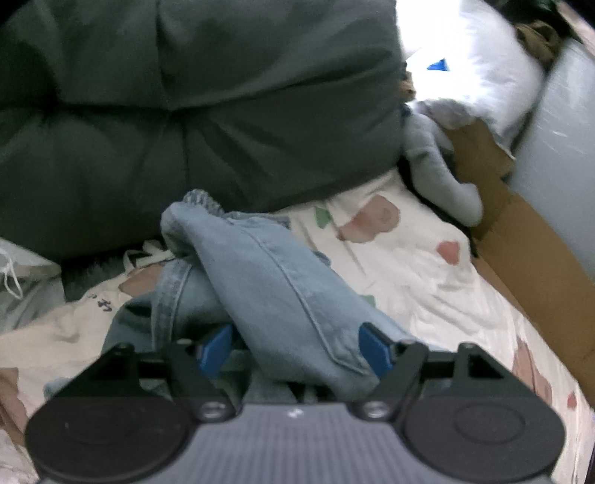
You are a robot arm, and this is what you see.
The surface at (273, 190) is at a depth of 398 mm.
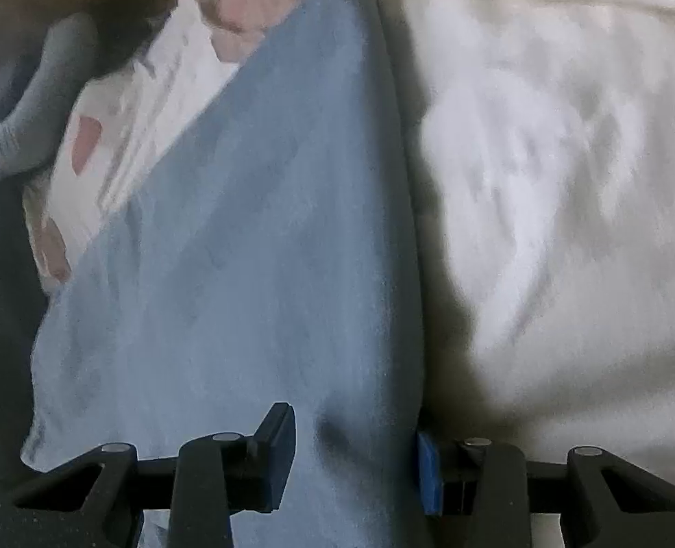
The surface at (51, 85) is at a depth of 584 mm.
